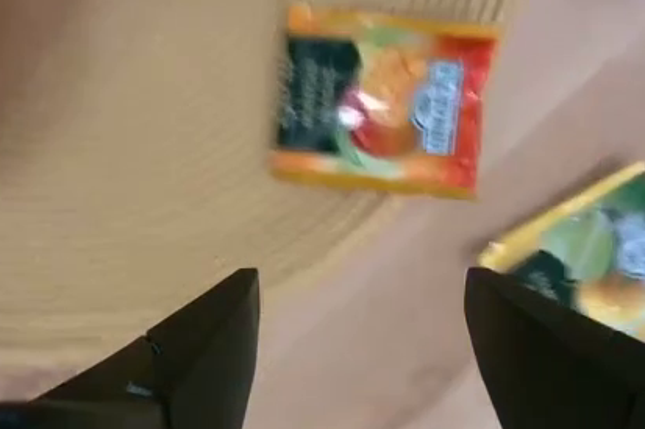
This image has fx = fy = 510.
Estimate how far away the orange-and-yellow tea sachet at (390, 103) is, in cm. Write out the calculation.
True size ≈ 7.3 cm
Edge pixels: (284, 91), (482, 114)
Size in the image = sqrt((482 - 284)^2 + (114 - 91)^2) = 199 px
Distance from the camera = focal length * true size / size in the image = 510 * 7.3 / 199 = 18.7 cm
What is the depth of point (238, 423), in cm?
9.1
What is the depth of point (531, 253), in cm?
20.1
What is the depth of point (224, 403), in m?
0.080
